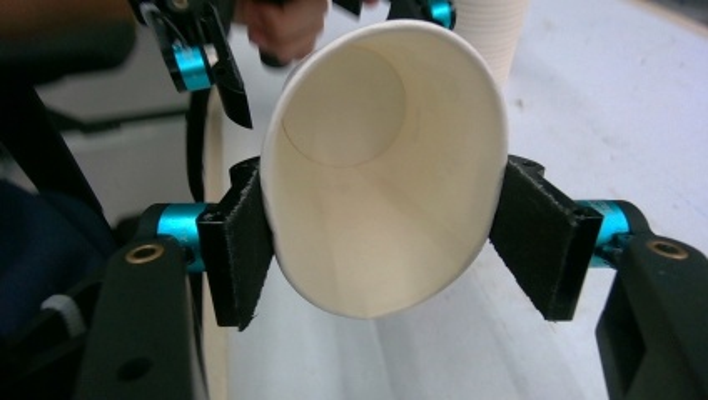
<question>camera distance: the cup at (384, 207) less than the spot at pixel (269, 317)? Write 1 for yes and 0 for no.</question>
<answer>1</answer>
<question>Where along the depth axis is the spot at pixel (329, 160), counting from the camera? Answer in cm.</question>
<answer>15.3</answer>
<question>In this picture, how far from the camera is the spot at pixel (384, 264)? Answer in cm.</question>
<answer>11.7</answer>
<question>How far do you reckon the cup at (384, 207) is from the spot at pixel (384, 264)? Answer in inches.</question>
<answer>1.0</answer>
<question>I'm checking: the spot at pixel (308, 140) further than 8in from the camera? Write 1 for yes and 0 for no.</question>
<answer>0</answer>
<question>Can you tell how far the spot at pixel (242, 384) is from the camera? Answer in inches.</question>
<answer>6.9</answer>
